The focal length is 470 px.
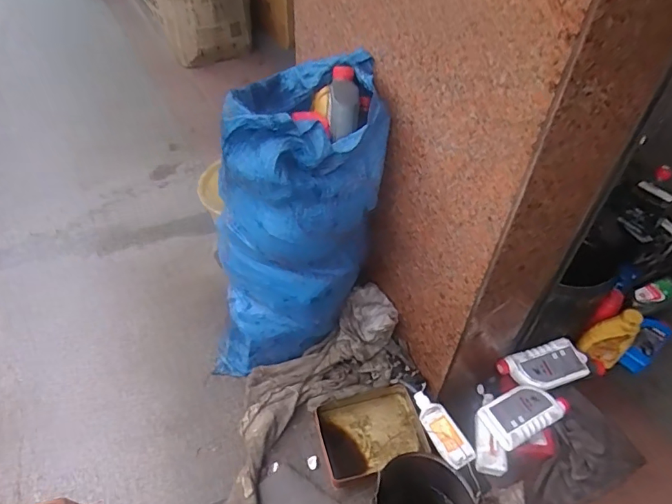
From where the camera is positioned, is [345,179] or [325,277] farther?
[325,277]

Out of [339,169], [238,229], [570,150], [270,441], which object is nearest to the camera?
[570,150]

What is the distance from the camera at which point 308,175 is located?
0.97 meters

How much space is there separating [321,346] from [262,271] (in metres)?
0.34

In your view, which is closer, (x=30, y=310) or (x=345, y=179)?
(x=345, y=179)

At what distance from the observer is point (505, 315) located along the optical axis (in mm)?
1155

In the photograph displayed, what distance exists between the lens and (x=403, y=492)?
1202 mm

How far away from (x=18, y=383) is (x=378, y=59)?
4.794ft

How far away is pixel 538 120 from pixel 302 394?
951mm

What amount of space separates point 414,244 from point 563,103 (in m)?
0.51

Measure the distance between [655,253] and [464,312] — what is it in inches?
34.71

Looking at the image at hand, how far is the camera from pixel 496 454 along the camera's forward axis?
1.21 metres

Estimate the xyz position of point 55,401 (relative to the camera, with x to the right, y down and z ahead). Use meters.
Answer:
(-0.877, 0.467, 1.430)

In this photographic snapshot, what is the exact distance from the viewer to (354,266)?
1218 mm

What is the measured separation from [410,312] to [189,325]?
0.74 m

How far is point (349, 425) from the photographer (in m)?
1.31

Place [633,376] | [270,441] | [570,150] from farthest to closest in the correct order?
[633,376]
[270,441]
[570,150]

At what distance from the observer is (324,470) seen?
4.092ft

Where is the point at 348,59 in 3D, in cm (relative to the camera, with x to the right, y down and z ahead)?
(2.6, -42.9, 106.8)

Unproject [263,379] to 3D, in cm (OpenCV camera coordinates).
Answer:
(-21.0, 36.5, 134.0)

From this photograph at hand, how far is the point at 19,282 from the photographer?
1774 mm

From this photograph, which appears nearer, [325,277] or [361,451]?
[325,277]

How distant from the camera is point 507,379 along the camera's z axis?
4.421 ft
